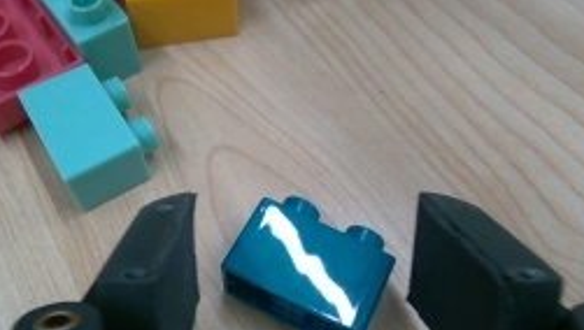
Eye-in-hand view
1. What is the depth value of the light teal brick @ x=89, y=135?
11.8 cm
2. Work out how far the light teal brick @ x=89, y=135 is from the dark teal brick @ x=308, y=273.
6.4 cm
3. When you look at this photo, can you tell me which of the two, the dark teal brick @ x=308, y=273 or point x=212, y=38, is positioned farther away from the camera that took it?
point x=212, y=38
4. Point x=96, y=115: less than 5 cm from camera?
no
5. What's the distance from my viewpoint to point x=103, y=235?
12.0 cm
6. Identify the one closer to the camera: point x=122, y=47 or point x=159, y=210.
point x=159, y=210
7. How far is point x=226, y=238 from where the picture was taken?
12.2 cm
